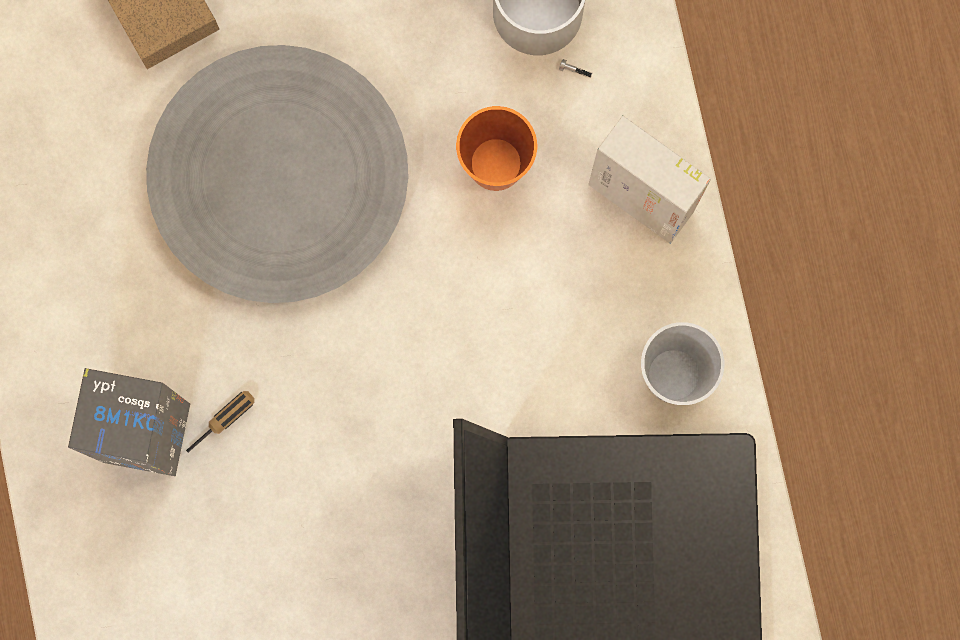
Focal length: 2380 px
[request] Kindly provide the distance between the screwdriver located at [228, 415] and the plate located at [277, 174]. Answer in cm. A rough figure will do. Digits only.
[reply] 24
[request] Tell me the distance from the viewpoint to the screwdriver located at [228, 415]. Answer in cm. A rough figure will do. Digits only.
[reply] 222
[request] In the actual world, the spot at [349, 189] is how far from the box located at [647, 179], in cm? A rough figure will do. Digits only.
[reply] 32
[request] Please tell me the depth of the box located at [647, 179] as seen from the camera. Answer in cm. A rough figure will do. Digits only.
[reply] 209
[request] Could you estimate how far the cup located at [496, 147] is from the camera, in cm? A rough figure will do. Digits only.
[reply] 227
